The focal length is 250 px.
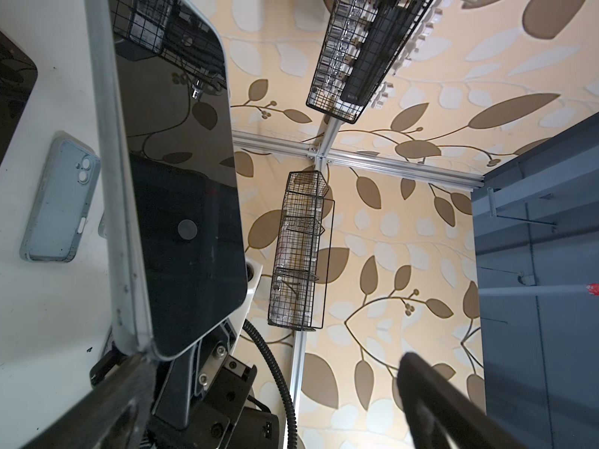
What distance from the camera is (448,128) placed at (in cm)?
69.1

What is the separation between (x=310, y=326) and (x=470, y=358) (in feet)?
1.54

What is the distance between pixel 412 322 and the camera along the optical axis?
75.2 centimetres

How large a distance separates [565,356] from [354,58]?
127.81 inches

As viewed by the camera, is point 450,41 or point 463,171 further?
point 463,171

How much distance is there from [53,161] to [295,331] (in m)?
0.59

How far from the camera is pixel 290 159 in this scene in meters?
0.83

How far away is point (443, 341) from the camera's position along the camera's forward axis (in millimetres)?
752

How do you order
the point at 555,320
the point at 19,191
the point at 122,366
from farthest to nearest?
the point at 555,320, the point at 19,191, the point at 122,366

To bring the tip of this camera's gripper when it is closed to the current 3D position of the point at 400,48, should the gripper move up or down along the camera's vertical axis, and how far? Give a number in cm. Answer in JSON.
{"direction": "up", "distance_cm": 25.1}

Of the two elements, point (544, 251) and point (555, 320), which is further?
point (544, 251)

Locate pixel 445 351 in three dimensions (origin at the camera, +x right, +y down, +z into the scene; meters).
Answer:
(0.405, 0.335, 0.745)

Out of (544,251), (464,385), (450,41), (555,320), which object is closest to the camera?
(450,41)

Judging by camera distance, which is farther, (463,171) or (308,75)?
(463,171)

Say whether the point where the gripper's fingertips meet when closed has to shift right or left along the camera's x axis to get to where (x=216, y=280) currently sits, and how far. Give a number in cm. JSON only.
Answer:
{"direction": "left", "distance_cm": 3.7}

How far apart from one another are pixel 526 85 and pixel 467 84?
11.0 centimetres

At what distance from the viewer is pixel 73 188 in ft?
1.05

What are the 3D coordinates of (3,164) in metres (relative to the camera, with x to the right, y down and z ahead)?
(-0.306, -0.058, 0.230)

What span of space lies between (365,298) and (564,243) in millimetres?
2850

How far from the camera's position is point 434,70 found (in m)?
0.54

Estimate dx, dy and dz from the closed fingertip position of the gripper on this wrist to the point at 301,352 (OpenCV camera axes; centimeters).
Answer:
(1.2, 26.3, 56.5)

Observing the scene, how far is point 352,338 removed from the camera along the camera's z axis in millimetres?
713

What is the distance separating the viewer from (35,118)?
0.839 ft

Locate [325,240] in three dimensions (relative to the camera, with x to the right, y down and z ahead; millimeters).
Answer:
(74, 47, 768)

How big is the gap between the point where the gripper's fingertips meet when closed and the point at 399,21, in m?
0.35

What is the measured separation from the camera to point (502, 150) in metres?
0.75

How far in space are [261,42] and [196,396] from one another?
575mm
